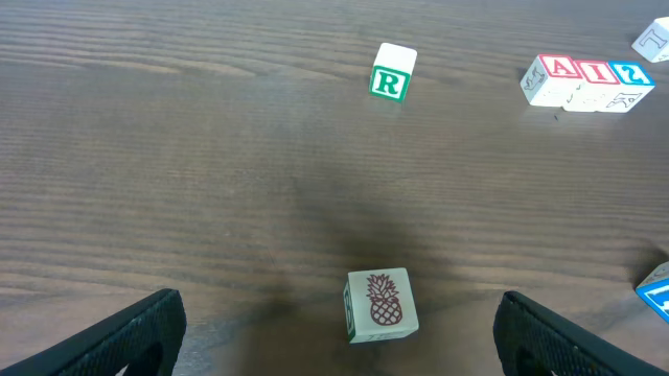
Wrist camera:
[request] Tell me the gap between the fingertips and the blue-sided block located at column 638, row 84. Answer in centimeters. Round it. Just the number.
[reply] 32
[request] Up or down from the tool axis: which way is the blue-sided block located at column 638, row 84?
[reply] up
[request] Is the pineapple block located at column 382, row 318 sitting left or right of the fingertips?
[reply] right
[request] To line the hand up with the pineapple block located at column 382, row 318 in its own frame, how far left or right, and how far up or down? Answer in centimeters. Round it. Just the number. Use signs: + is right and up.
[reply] 2, -5
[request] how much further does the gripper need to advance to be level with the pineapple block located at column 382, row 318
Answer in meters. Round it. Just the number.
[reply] 0.04
